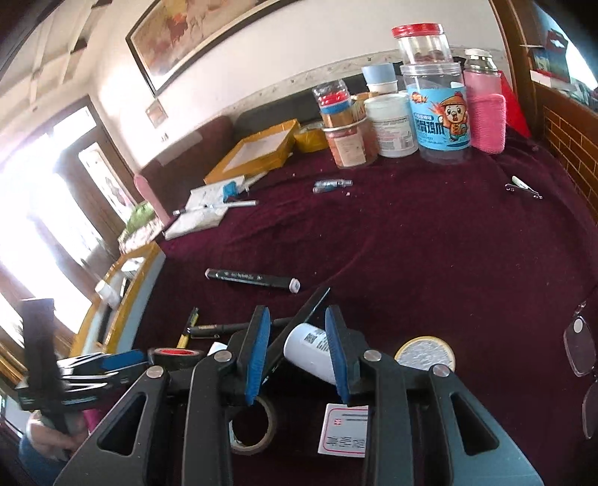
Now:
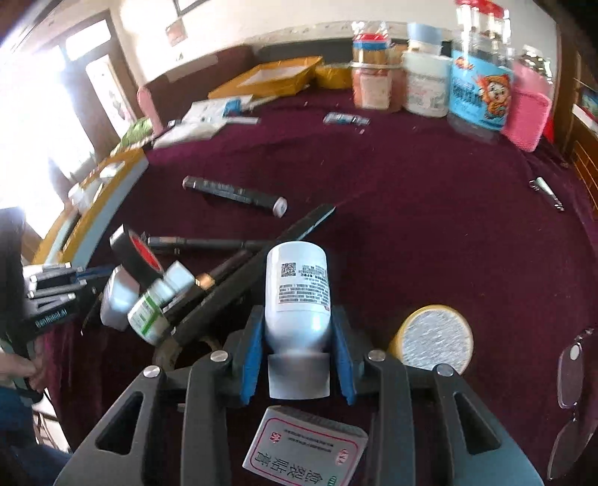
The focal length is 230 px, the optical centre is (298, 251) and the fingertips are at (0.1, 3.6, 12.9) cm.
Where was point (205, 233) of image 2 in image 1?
[237, 317]
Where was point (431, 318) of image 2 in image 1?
[421, 346]
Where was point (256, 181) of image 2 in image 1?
[269, 265]
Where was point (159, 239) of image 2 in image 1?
[198, 327]
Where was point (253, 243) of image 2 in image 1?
[279, 320]
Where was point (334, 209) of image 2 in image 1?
[339, 276]
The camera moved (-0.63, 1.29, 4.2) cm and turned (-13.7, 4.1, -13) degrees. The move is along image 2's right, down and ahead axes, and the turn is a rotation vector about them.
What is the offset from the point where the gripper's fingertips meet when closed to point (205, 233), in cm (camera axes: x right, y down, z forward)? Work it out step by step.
Match in image 1: (237, 317)
Lens distortion: too large to triangulate
Estimated depth: about 20.1 cm
Right of the camera: about -8.6 cm
Down from the camera: about -1.7 cm
From the fingertips = (right, down, depth) - fingertips = (-8.6, -1.7, 20.1) - (0.1, 3.6, 12.9) = (-8.7, -5.3, 7.2) cm
Would closing now pinch that exact spot? no
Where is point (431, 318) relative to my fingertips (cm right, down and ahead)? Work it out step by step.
Match in image 1: (421, 346)
Lens distortion: significant, but it mostly cancels in the depth
Without the rotation = (421, 346) rotated by (13.7, -4.1, 13) degrees = (377, 305)
Shift in x = 377 - 431 = -54 px
Pixels from centre = 377 - 298 = 79 px
Depth = (focal length * move right - pixels from centre * move ahead) / shift = (230 * (-0.63) - 79 * 4.2) / (-54) = (-144.9 - 331.8) / (-54) = -476.7 / (-54) = 8.8 cm
Right of the camera: about 6.0 cm
Down from the camera: about 3.0 cm
From the fingertips = (right, down, depth) - fingertips = (6.0, 3.0, 8.8) - (0.1, 3.6, 12.9) = (5.9, -0.6, -4.1) cm
Would closing now pinch that exact spot? no
